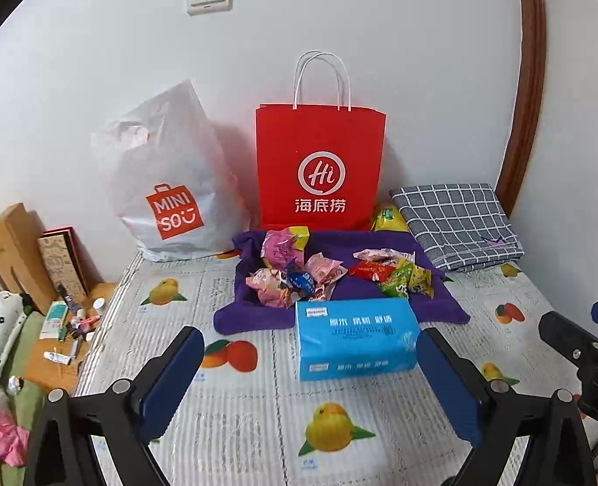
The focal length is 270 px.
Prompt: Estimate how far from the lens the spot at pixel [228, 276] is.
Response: It's about 462 millimetres away.

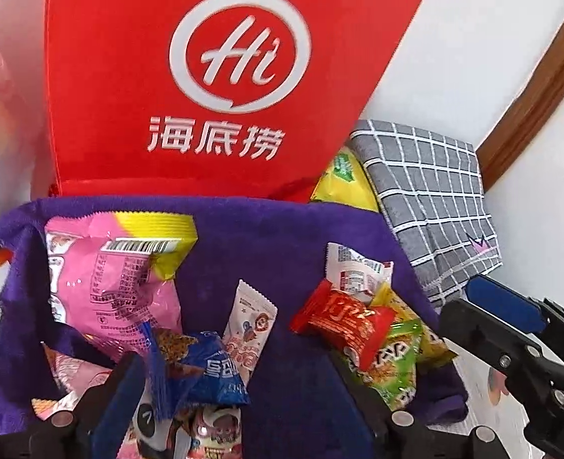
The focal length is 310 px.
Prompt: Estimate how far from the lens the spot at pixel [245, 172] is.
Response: It's about 239 millimetres away.

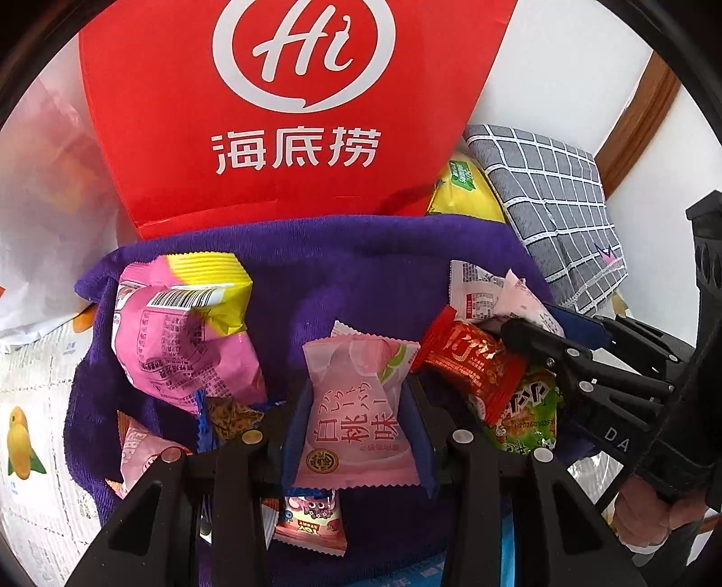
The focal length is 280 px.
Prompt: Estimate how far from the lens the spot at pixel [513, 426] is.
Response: It's about 126 millimetres away.

